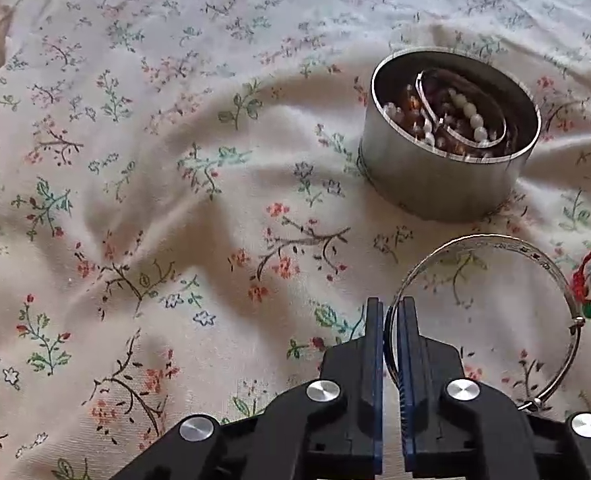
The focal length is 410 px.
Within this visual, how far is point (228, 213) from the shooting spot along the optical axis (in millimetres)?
198

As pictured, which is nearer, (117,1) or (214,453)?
(214,453)

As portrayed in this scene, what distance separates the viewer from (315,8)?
1.187 feet

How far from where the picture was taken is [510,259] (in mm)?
179

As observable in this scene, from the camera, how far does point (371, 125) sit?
0.675ft

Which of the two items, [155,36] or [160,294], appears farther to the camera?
[155,36]

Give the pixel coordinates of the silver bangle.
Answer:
(525,279)

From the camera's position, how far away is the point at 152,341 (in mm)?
164

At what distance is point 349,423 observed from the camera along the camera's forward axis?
0.077m

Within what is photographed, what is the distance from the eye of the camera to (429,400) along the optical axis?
7.7 cm

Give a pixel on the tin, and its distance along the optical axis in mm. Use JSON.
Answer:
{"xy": [448, 173], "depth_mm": 181}

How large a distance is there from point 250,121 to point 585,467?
0.240 meters

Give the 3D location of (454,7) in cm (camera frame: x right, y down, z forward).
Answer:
(15.7, -24.3, 34.9)

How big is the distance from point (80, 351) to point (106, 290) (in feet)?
0.123

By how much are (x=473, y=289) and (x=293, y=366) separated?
0.089 m

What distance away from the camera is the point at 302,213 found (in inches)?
7.84

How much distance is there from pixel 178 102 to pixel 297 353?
198mm

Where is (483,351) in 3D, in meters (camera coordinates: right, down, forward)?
(0.078, 0.049, 0.156)
